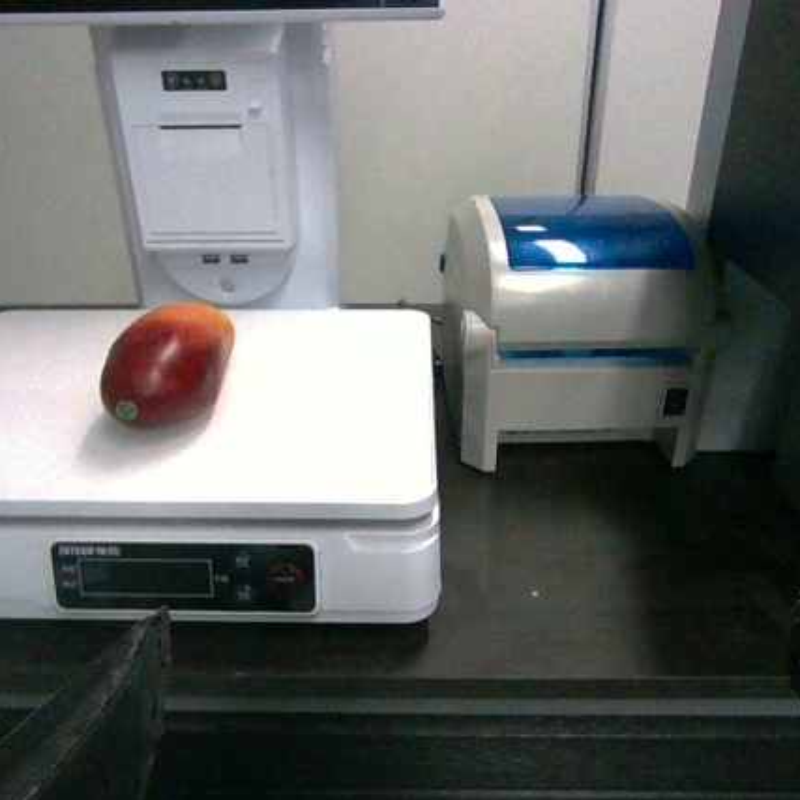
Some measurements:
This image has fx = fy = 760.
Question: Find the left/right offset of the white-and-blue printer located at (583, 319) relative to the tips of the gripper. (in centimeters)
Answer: Right 10.6 centimeters.

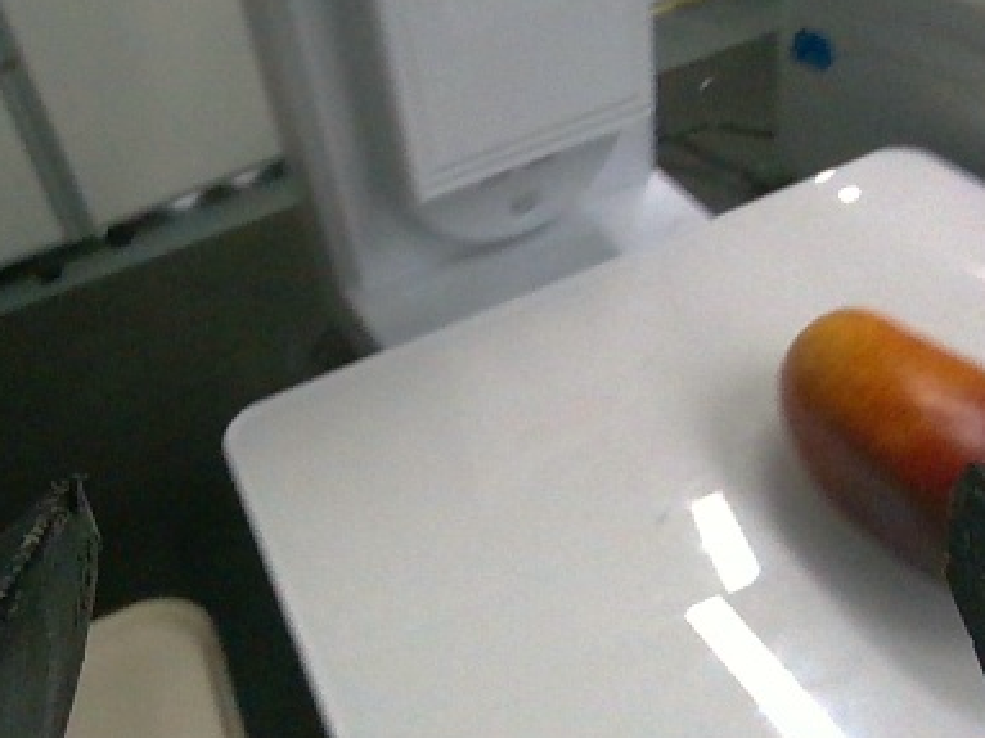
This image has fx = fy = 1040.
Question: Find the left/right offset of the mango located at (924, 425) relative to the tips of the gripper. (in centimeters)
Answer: Right 13.8 centimeters.

